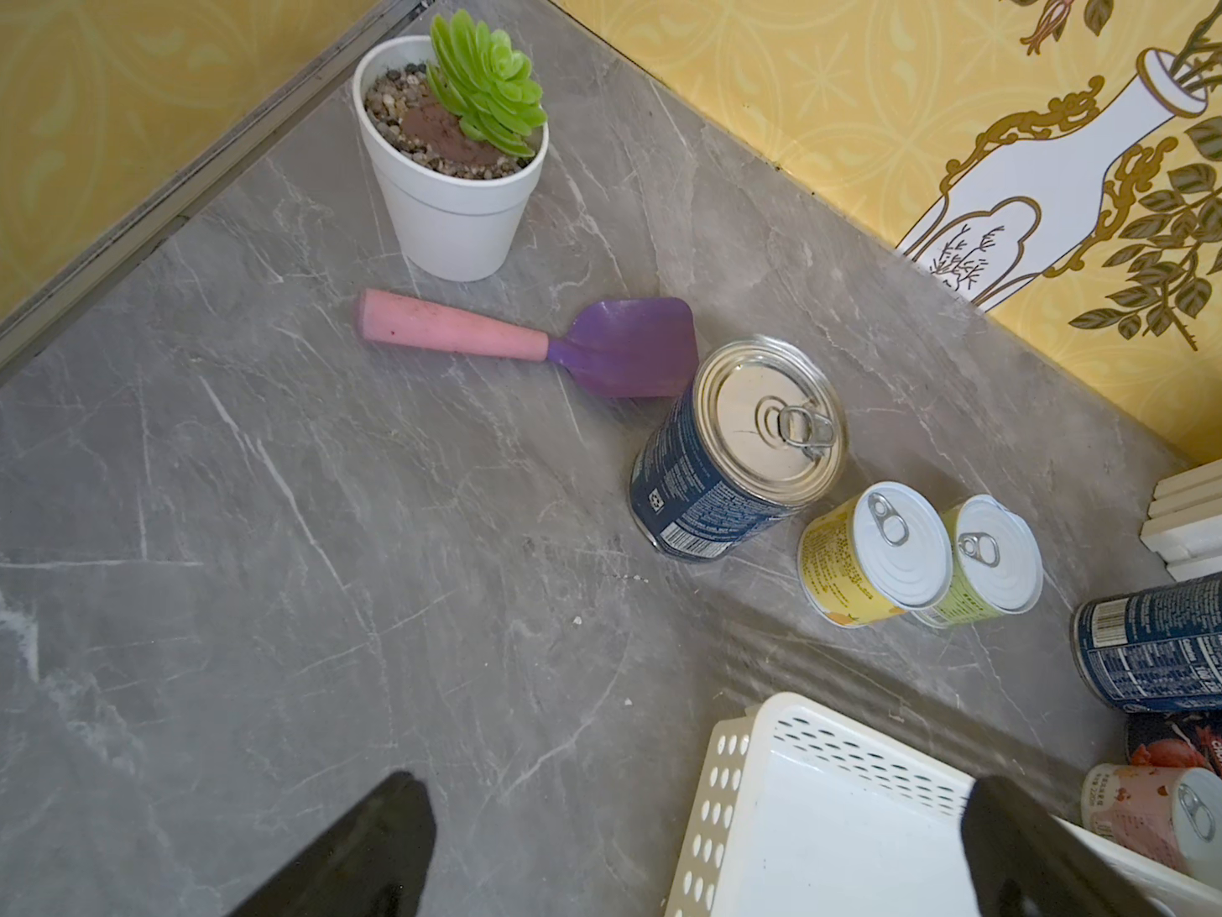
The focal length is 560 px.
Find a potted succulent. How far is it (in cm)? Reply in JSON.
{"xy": [451, 115], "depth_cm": 28.8}
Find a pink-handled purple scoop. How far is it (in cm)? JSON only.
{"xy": [625, 349], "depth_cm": 37.2}
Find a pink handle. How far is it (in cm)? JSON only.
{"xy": [407, 322], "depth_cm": 30.1}
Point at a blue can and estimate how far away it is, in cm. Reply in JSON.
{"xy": [1201, 643], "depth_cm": 37.5}
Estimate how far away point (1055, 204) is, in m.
0.50
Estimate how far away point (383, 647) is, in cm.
27.4
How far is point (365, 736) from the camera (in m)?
0.26
